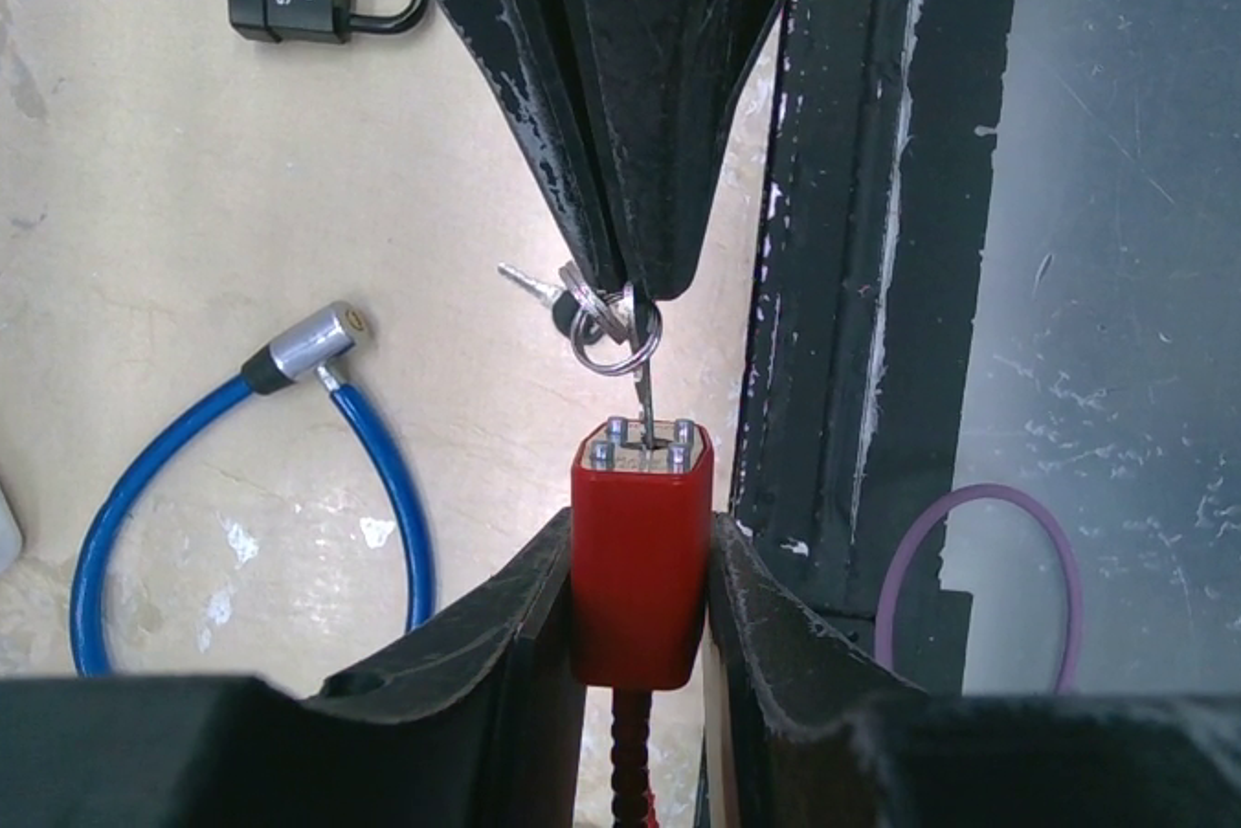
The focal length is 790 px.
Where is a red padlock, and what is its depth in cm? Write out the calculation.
Location: (641, 487)
Edges: (636, 689), (643, 441)
Size in the image = sqrt((643 - 636)^2 + (689 - 441)^2) = 248 px
Real size ≈ 3.4 cm
Depth = focal length * real size / size in the image = 790 * 3.4 / 248 = 10.8 cm
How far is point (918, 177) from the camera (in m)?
0.396
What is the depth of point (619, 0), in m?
0.071
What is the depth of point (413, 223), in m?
0.397
